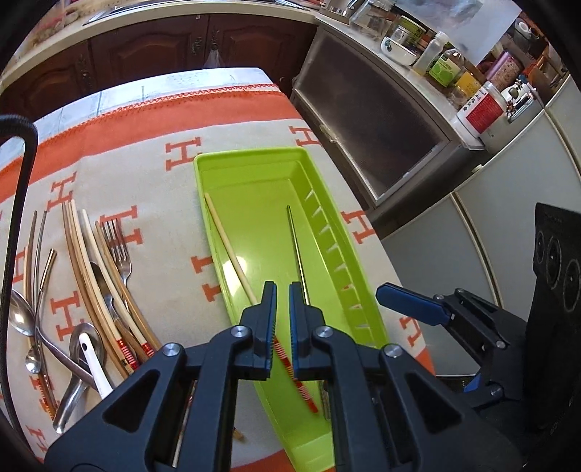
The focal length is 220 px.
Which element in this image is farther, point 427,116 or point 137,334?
point 427,116

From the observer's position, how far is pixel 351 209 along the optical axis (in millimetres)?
276

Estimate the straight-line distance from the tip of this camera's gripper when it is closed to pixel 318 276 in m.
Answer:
0.10

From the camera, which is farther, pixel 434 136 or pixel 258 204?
pixel 434 136

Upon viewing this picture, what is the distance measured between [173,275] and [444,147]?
0.56 m

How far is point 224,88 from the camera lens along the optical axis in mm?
322

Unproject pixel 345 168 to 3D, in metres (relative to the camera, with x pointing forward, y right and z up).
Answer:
(0.695, 0.200, 0.195)

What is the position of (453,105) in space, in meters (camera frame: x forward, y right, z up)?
(0.472, 0.534, 0.388)

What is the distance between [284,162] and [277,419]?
26.3cm

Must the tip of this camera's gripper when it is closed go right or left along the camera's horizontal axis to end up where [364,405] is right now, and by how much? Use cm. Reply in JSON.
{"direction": "right", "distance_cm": 2.2}

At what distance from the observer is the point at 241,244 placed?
8.38 inches

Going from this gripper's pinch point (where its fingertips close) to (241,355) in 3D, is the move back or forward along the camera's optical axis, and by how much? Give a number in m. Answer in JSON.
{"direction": "back", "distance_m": 0.060}

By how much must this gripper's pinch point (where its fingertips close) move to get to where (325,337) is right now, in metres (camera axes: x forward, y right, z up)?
(-0.056, 0.016, -0.006)

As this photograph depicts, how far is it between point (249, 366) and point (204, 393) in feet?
0.07

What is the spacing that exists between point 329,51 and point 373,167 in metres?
0.43

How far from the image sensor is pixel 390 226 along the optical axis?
2.234ft

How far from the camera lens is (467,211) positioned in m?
0.39

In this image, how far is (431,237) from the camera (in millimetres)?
505

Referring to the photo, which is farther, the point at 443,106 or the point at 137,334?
the point at 443,106

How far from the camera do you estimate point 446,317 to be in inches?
5.01

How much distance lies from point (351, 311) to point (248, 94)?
1.167ft

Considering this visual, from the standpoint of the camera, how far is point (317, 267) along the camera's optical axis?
22.5 cm

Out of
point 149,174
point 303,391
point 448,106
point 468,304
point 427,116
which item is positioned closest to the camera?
point 468,304

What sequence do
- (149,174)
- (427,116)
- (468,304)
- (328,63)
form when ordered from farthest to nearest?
(328,63) → (427,116) → (149,174) → (468,304)

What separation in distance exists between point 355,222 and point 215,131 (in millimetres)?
216

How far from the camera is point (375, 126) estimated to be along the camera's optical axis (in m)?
0.55

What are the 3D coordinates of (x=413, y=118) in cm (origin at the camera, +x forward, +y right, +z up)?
(43.7, 32.0, 27.0)
